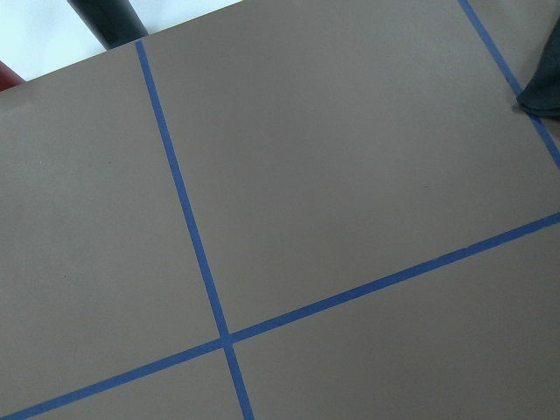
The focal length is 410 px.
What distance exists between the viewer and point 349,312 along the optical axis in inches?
16.55

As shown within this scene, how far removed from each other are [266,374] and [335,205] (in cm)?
19.3

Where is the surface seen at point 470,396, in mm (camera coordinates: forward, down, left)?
(389, 177, -182)

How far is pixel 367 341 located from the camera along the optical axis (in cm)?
41.2

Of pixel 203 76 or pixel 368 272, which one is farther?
pixel 203 76

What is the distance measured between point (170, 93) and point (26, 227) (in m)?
0.235

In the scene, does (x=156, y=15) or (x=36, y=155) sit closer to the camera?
(x=36, y=155)

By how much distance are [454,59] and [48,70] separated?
0.568 meters

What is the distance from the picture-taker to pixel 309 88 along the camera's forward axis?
0.492m

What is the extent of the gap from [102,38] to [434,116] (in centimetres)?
47.3

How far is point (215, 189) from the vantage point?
47.0 cm

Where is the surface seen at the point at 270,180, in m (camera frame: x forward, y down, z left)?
(0.466, -0.036, 0.011)

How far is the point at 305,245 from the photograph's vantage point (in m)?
0.443

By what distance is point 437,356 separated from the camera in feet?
1.317

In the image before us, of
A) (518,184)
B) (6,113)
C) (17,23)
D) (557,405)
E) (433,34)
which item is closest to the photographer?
(557,405)

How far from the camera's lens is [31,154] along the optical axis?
50.6 cm

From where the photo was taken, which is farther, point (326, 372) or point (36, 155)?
point (36, 155)

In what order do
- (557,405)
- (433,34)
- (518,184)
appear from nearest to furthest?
(557,405)
(518,184)
(433,34)

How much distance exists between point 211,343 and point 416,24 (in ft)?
1.462

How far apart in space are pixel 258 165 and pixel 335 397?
0.260 m

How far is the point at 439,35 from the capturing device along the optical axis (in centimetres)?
49.2

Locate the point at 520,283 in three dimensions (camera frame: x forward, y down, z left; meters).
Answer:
(0.411, 0.072, -0.242)

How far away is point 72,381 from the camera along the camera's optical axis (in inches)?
16.96
